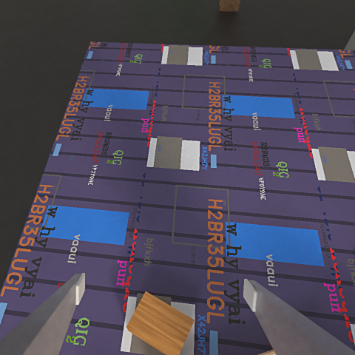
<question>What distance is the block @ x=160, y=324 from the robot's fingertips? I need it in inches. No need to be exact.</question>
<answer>Around 4 in</answer>
